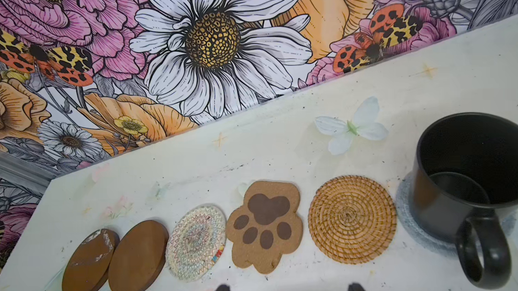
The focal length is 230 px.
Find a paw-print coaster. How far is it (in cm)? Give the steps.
Pixel: (264, 226)
Opposite edges: (264, 180), (264, 274)
Size in pixels = 274 - 180 = 94 px
True size ≈ 12.5 cm
Depth = focal length * true size / size in pixels = 230 * 12.5 / 94 = 30.6 cm
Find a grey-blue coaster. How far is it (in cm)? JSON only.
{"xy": [404, 205], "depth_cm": 27.3}
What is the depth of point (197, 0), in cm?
33.8
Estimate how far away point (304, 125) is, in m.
0.397
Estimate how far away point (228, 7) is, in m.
0.347
